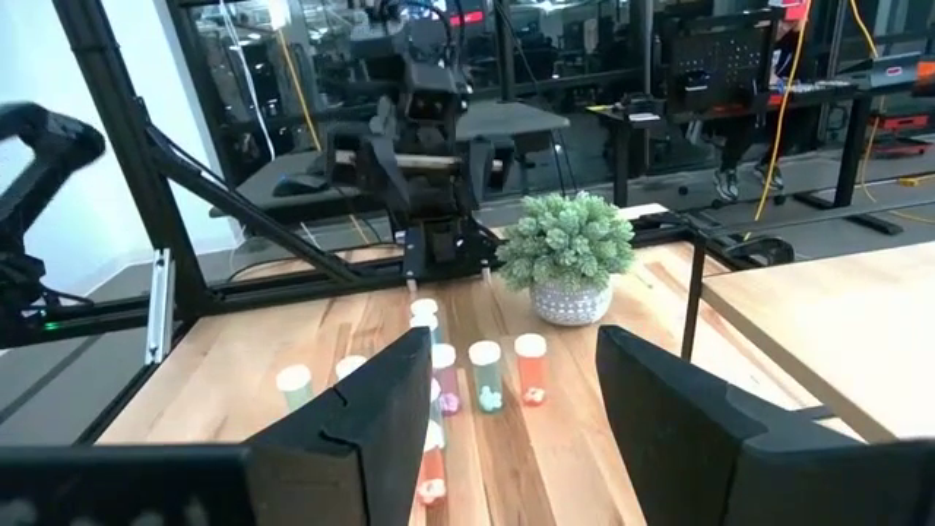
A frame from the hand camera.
[request] The plant: left or right of the hand?
[reply] Right
[request] Robot, how far forward along the gripper's axis is the plant from your fingertips?
[reply] Around 36 cm
